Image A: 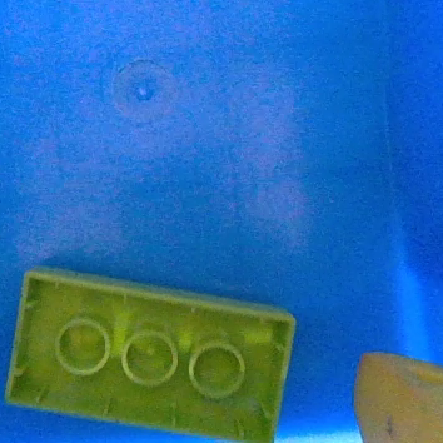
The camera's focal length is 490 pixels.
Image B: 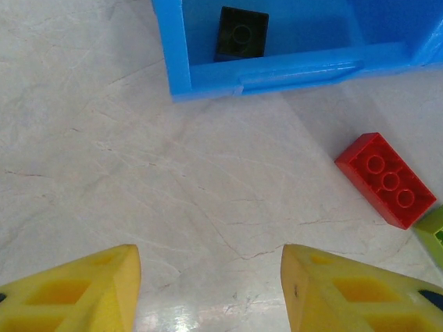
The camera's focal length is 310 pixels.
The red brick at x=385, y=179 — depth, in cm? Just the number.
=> 21.5
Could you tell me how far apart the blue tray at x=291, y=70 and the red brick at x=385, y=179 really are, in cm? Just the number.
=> 11.1
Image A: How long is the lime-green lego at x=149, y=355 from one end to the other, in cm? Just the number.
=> 6.0
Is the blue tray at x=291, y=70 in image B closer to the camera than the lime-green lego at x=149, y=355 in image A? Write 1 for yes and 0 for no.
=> 0
